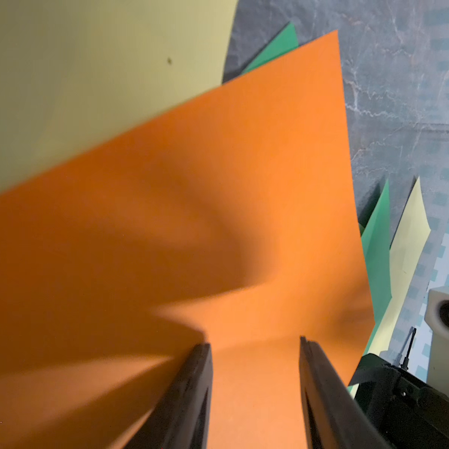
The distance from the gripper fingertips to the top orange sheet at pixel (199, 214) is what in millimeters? about 57mm
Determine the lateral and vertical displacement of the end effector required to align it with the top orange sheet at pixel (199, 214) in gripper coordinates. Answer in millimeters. left 16mm, then up 54mm
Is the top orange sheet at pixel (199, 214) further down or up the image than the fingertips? up
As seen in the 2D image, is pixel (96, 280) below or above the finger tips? above
